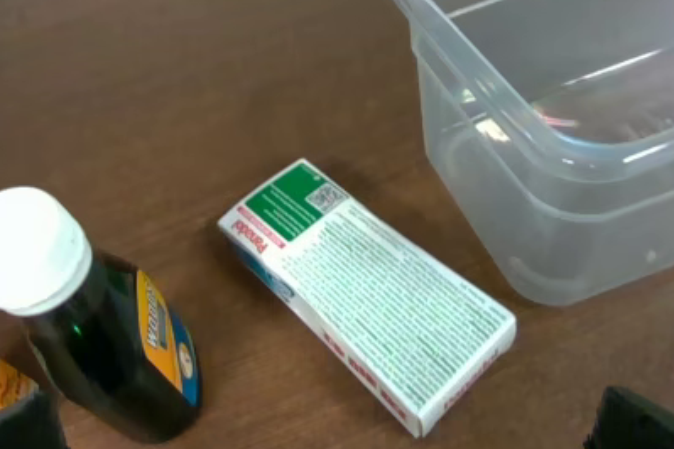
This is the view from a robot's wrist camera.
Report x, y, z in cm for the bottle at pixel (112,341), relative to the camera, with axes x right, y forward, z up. (-6.6, 16.4, -3.5)
